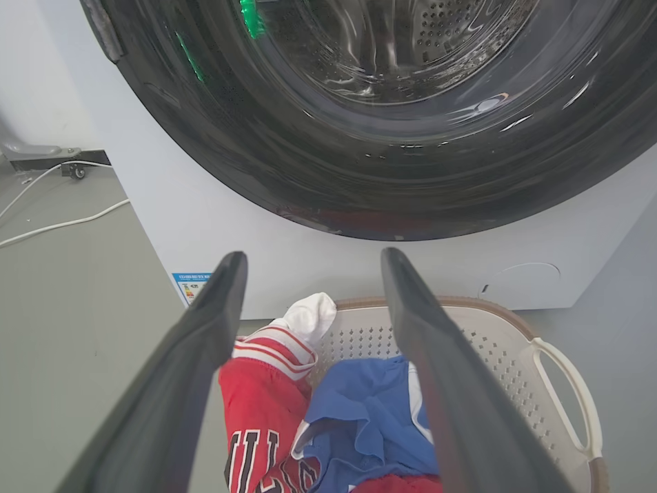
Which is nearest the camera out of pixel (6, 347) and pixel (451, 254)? pixel (451, 254)
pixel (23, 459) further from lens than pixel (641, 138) yep
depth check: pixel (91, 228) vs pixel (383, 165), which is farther pixel (91, 228)
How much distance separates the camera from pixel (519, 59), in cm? 31.1 centimeters
